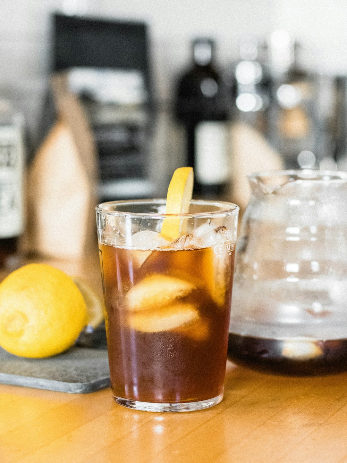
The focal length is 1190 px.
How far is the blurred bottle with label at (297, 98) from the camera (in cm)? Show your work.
Endpoints: (295, 43), (301, 168)
True span ≈ 24.3 cm
Span in the image = √((301 - 295)² + (168 - 43)²) = 125 px
Distance from the camera = focal length × true span / span in the image = 1190 × 24.3 / 125 = 231.3 cm
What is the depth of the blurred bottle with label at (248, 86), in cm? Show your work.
Endpoints: (248, 36), (248, 123)
True span ≈ 15.4 cm
Span in the image = 123 - 36 = 87 px
Distance from the camera = focal length × true span / span in the image = 1190 × 15.4 / 87 = 210.6 cm
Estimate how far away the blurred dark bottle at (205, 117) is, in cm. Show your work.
Endpoints: (193, 42), (223, 195)
True span ≈ 24.6 cm
Span in the image = √((223 - 193)² + (195 - 42)²) = 156 px
Distance from the camera = focal length × true span / span in the image = 1190 × 24.6 / 156 = 187.7 cm
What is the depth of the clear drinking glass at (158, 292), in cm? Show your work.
Endpoints: (163, 199), (163, 411)
True span ≈ 12.9 cm
Span in the image = 411 - 199 = 212 px
Distance from the camera = focal length × true span / span in the image = 1190 × 12.9 / 212 = 72.4 cm
